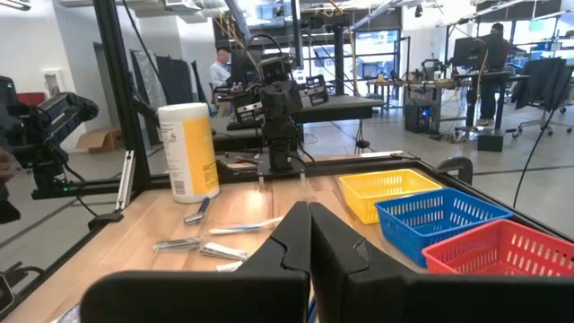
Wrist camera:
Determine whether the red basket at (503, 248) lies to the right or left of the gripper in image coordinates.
right
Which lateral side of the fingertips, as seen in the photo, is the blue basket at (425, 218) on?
right
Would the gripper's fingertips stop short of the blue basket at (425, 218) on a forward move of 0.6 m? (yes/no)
no
